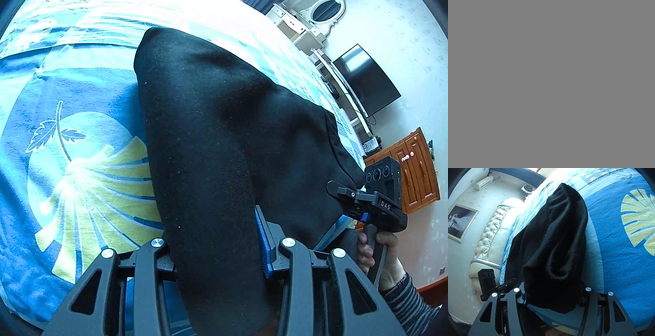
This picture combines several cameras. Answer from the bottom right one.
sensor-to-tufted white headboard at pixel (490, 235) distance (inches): 38.9
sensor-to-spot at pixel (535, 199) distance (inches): 23.6
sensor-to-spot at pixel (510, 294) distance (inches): 2.6
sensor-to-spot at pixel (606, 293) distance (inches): 2.7
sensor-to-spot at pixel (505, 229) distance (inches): 44.1
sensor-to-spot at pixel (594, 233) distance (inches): 4.1
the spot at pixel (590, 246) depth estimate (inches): 4.1
